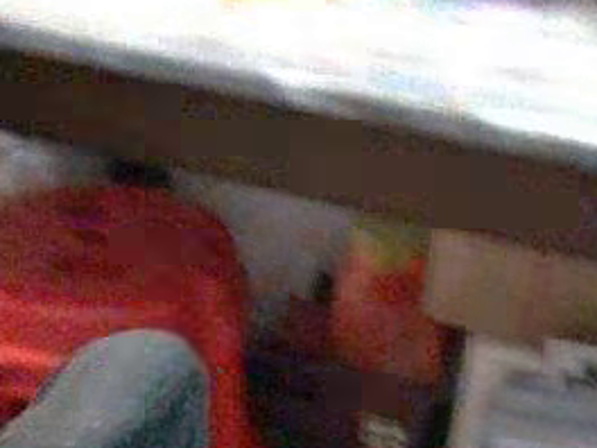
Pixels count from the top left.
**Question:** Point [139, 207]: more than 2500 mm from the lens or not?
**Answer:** Nope.

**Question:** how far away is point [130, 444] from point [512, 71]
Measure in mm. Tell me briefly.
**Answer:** ~659 mm

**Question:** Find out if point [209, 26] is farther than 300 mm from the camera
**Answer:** Yep.

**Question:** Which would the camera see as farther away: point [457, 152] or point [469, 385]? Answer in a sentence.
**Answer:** Point [469, 385] lies farther out.

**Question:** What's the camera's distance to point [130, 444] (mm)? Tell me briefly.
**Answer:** About 79 mm.

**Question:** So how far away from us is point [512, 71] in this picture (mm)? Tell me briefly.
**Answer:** 700 mm or so.

